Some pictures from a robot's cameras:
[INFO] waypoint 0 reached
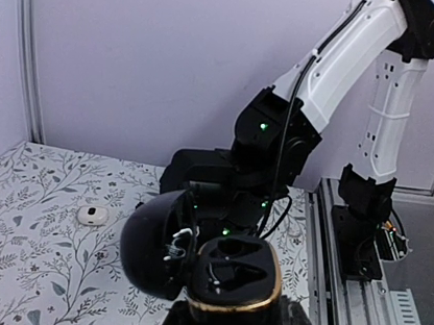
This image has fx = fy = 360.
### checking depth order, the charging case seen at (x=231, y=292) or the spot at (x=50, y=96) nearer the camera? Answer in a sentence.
The nearer one is the charging case seen at (x=231, y=292).

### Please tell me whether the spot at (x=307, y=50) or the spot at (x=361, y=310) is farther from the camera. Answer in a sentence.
The spot at (x=307, y=50) lies farther out.

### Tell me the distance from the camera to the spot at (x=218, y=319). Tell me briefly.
Estimated at 7.4 cm.

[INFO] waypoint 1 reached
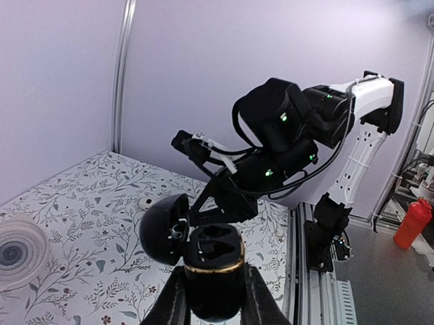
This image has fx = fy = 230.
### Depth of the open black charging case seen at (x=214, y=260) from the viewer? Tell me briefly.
Close to 7.3 cm.

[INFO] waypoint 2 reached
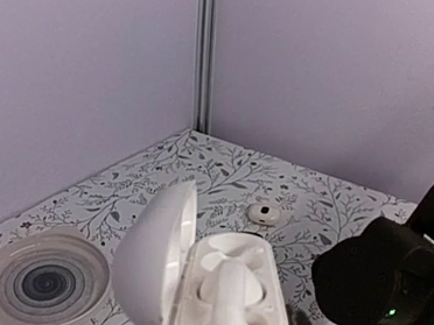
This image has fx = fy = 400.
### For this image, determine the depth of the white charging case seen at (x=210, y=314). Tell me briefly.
Approximately 7.9 cm.

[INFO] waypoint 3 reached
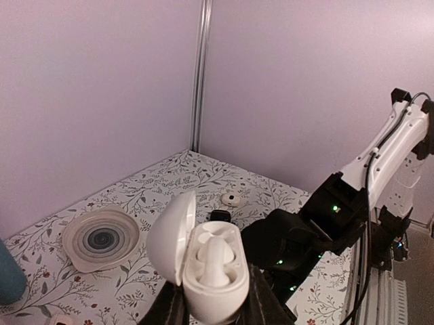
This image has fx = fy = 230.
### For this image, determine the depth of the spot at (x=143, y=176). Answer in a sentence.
I'd estimate 74.9 cm.

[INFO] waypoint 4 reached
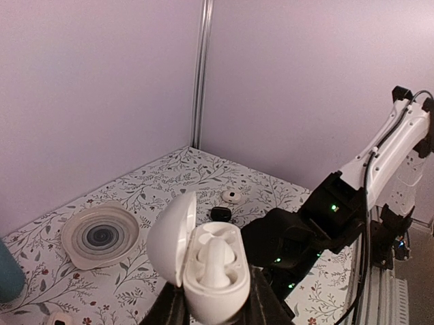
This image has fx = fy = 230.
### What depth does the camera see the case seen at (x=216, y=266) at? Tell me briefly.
About 7.4 cm.

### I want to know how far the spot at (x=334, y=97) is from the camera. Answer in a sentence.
I'd say 65.4 cm.

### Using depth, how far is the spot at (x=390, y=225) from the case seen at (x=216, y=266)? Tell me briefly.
Somewhere around 60.1 cm.

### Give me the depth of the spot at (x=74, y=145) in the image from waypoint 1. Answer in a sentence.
That's 66.6 cm.

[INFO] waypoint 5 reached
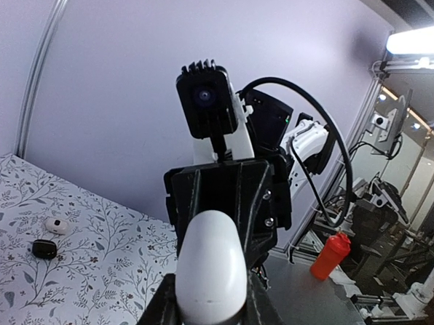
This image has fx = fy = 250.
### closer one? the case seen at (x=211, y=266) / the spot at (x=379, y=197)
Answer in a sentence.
The closer one is the case seen at (x=211, y=266).

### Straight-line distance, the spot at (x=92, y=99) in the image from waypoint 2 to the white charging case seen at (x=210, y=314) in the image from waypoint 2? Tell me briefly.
68.2 cm or so.

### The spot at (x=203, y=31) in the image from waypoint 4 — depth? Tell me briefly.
79.1 cm from the camera.

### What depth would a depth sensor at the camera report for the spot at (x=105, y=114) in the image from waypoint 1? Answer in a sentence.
The spot at (x=105, y=114) in the image from waypoint 1 sits about 78.8 cm away.

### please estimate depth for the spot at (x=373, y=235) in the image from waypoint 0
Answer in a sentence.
Its depth is about 55.6 cm.

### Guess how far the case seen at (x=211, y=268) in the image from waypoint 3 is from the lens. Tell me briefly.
About 7.3 cm from the camera.

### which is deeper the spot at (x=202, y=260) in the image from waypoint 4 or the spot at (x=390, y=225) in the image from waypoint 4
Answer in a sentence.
The spot at (x=390, y=225) in the image from waypoint 4 sits farther back.

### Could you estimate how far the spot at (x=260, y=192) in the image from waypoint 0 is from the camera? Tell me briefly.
37.7 cm, roughly.

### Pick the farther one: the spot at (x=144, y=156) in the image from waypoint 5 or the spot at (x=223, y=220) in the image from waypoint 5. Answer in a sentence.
My answer is the spot at (x=144, y=156) in the image from waypoint 5.

